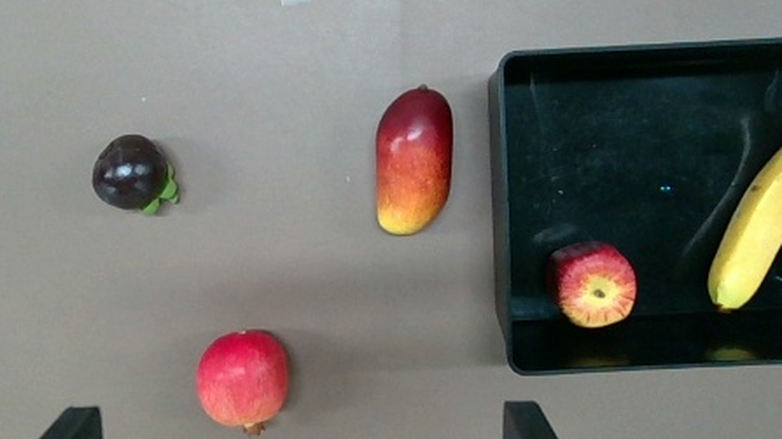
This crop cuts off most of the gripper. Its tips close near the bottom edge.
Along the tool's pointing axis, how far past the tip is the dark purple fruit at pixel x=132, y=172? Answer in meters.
The dark purple fruit at pixel x=132, y=172: 0.387 m.
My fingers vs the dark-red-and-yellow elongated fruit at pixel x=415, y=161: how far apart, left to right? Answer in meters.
0.061 m right.
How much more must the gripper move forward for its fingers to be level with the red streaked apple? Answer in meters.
0.364 m ahead.
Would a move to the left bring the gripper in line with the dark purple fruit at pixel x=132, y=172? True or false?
True
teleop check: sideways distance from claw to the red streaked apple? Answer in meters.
0.199 m right, roughly.
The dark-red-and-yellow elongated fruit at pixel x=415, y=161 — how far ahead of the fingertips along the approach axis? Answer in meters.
Something like 0.377 m.
